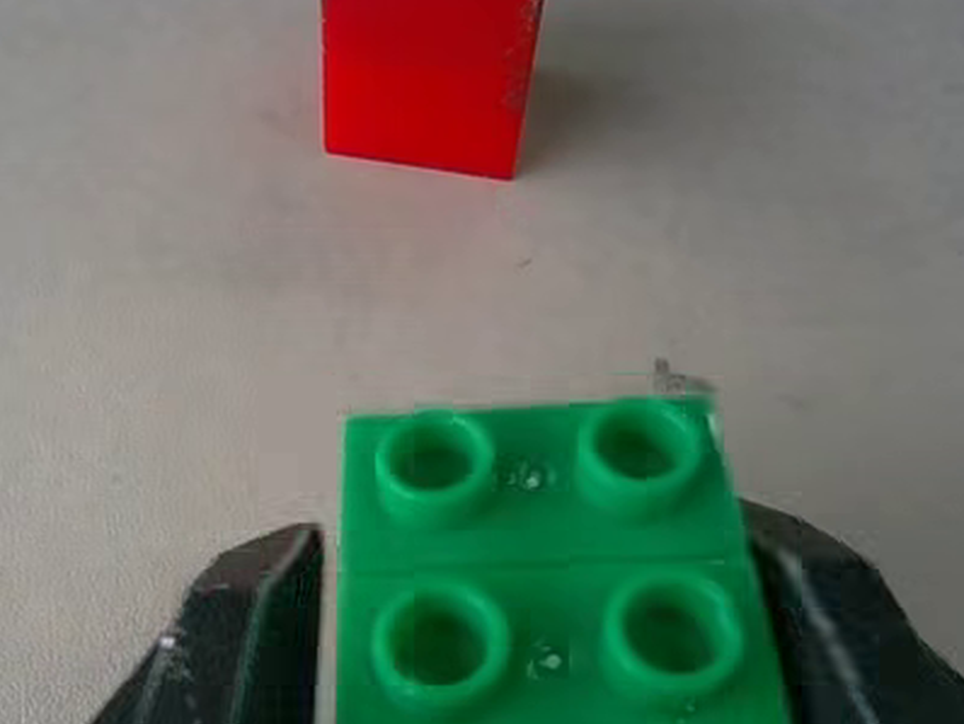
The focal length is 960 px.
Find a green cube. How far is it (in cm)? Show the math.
Position in the image: (563, 696)
Edge pixels: (341, 655), (769, 631)
Apparent size = √((769 - 341)² + (655 - 631)²) = 429 px
Real size ≈ 3.4 cm
Depth = focal length × real size / apparent size = 960 × 3.4 / 429 = 7.6 cm
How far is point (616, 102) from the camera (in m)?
0.159
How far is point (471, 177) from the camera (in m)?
0.152
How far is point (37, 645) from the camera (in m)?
0.116
